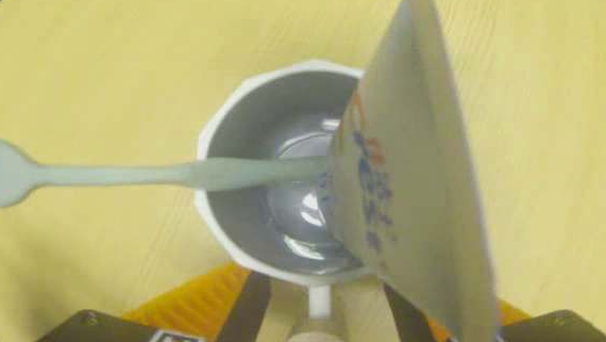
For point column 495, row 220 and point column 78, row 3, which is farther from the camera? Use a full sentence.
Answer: Of point column 495, row 220 and point column 78, row 3, the more distant from the viewpoint is point column 78, row 3.
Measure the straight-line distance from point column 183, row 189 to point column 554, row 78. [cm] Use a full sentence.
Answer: Point column 554, row 78 lies at a distance from point column 183, row 189 of about 28.1 centimeters.
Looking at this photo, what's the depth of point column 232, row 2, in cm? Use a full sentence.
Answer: The range from the camera to point column 232, row 2 is 22.7 centimeters.
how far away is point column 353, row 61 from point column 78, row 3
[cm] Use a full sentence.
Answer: The distance separating point column 78, row 3 and point column 353, row 61 is roughly 27.6 centimeters.
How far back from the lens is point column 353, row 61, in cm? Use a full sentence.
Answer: Relative to the camera, point column 353, row 61 sits at a depth of 21.3 centimeters.
